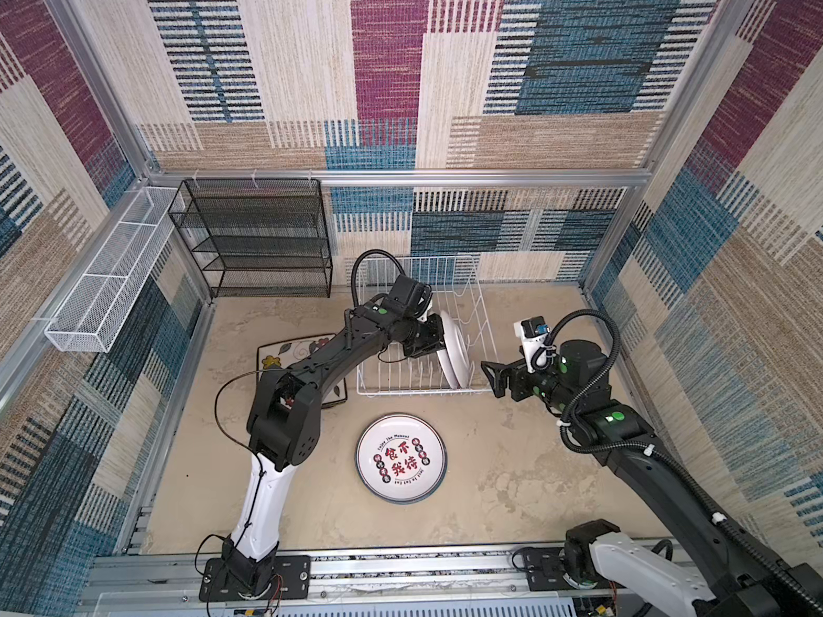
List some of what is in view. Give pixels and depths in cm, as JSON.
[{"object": "aluminium base rail", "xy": [465, 589], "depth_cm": 74.1}, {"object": "black wire shelf", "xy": [248, 237], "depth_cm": 111.2}]
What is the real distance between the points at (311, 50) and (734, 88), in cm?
79.3
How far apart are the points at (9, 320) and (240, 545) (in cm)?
49.9
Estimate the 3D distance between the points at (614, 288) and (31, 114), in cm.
135.7
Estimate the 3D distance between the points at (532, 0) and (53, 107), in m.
0.86
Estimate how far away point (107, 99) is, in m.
0.80
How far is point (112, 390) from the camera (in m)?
0.84
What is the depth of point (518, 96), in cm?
83.6
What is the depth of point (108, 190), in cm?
83.5
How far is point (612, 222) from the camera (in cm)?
108.3
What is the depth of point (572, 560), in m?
0.68
